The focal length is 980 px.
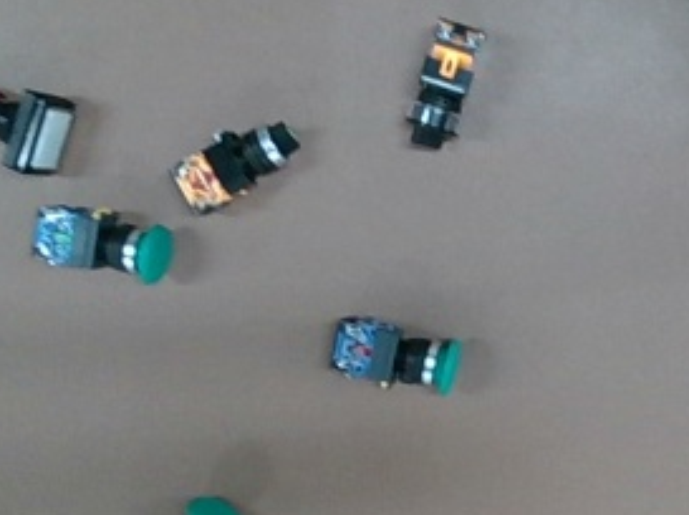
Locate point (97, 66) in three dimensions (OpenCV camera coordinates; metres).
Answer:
(-0.154, -0.121, 0.663)

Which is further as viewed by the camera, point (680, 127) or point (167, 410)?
point (167, 410)

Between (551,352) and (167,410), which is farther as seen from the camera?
(167,410)

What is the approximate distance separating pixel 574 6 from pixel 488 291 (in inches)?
7.46

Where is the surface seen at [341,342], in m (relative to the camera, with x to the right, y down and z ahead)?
(0.000, 0.054, 0.632)

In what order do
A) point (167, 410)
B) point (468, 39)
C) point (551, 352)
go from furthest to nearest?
point (167, 410) → point (551, 352) → point (468, 39)

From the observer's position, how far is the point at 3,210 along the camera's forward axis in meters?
0.69

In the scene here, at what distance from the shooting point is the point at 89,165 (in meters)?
0.67

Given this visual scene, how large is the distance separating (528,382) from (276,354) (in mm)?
169

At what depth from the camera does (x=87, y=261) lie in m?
0.65

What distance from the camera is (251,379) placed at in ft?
2.20

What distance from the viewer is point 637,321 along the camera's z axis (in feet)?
2.04

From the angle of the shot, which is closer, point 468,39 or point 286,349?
point 468,39

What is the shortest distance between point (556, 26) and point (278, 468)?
1.132 ft

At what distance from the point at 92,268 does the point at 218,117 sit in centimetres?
13.2

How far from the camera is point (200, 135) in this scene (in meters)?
0.66

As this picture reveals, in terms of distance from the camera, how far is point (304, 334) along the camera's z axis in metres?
0.66

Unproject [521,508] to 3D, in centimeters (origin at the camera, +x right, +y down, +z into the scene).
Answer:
(12.0, 17.1, 64.9)

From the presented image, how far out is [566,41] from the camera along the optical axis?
0.61 m

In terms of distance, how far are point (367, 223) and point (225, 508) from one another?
21.3cm

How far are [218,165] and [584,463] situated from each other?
30.7 cm

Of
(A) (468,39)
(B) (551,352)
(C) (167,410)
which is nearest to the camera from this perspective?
(A) (468,39)

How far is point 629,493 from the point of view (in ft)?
2.08
